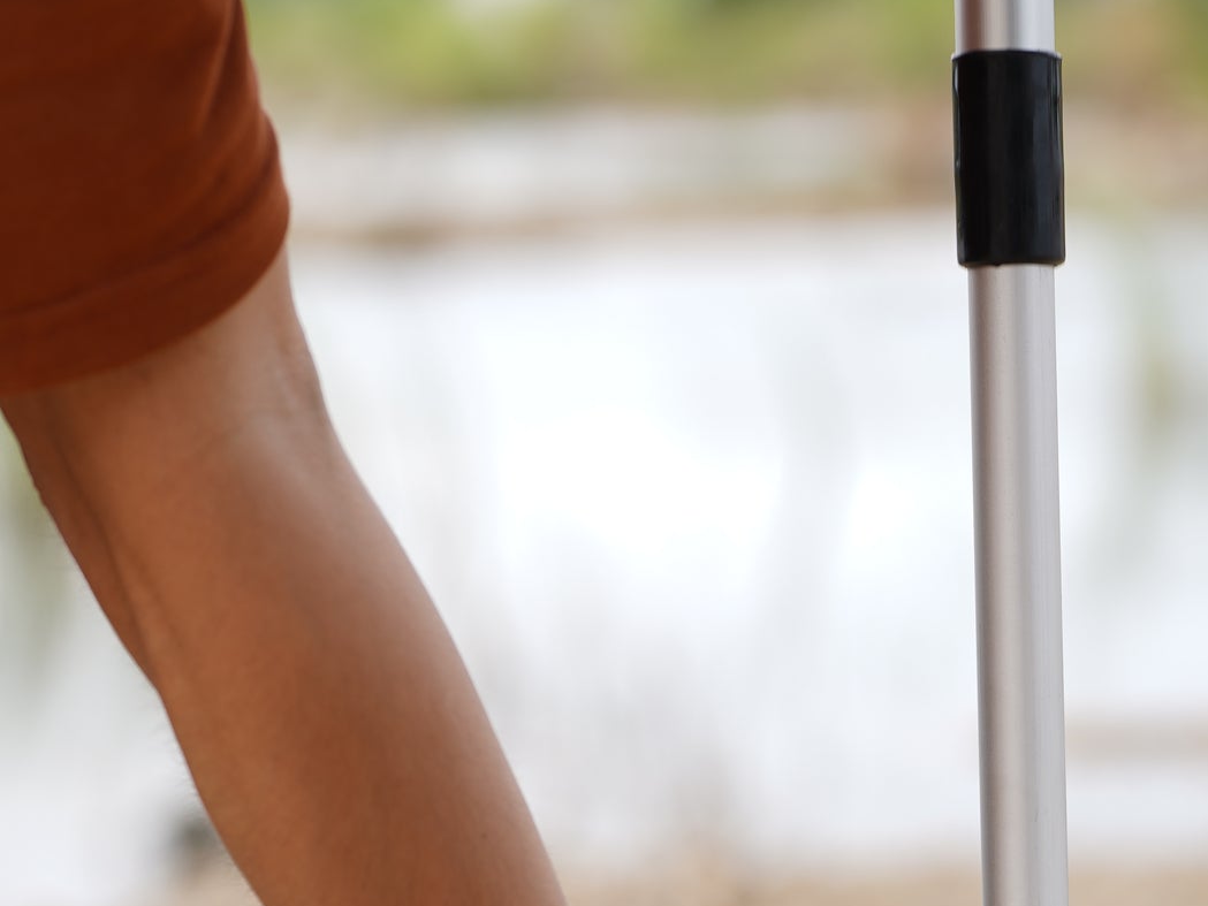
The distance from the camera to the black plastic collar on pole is 112.4cm.
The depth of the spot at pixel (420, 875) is 99.2cm.
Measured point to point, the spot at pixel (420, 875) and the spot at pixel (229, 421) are 11.7cm apart.
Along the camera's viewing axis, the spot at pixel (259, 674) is 97.8cm out.
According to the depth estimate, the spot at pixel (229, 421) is 97.3cm from the camera.
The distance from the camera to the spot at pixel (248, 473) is 97.6cm.
